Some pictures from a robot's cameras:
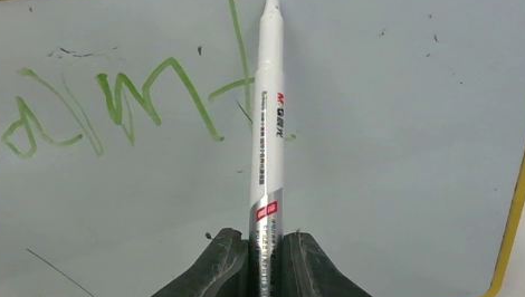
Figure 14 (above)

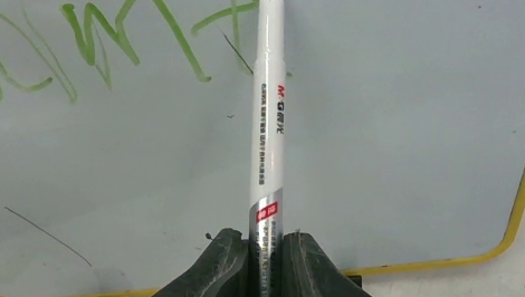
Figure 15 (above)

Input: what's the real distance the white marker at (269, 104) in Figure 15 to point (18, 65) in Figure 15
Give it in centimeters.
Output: Just about 10.0 cm.
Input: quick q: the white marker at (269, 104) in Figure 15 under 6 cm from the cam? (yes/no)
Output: No
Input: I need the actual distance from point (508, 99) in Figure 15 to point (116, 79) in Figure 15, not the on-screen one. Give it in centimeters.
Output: Estimated: 15.2 cm.
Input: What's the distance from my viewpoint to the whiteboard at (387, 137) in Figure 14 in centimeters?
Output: I'd estimate 20.6 cm.
